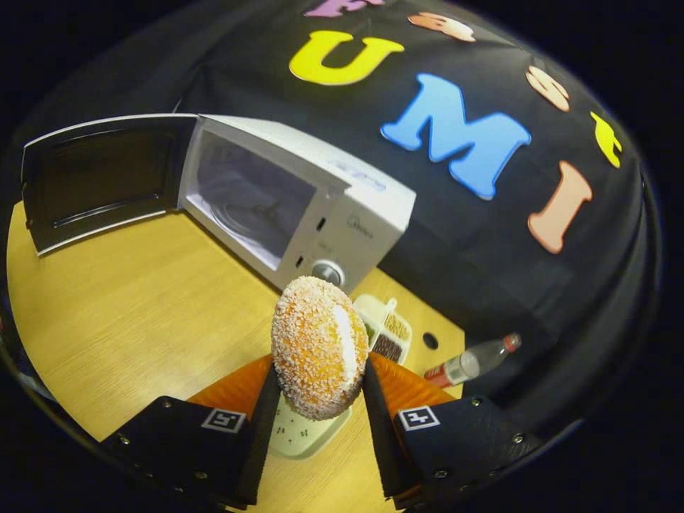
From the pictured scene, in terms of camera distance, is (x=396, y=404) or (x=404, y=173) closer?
(x=396, y=404)

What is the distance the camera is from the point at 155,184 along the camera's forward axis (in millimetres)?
301

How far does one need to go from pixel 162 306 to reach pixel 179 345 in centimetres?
7.4

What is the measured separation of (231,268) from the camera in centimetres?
37.8

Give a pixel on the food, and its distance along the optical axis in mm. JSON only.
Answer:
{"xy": [318, 346], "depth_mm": 110}

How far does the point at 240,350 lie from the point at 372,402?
25.6 centimetres

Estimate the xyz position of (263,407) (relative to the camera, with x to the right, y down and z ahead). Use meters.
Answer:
(-0.031, 0.074, 0.072)

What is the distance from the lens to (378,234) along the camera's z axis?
0.782 ft

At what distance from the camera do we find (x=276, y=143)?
254 millimetres

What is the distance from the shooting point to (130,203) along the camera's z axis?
26.8cm

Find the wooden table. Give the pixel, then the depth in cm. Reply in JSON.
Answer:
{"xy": [132, 320], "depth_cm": 20.1}

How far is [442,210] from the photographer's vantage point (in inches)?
20.44

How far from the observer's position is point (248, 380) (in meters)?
0.10

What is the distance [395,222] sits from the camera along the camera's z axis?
0.755ft

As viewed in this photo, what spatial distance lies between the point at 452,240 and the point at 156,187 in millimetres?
684

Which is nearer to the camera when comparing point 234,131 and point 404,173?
point 234,131

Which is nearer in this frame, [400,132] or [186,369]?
[186,369]

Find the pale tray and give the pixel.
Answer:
(300, 434)

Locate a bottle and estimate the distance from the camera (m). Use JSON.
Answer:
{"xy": [467, 365], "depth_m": 0.283}

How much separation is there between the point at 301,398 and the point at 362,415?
10.70 inches

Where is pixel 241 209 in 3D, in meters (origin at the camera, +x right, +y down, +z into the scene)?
(-0.211, -0.117, 0.443)
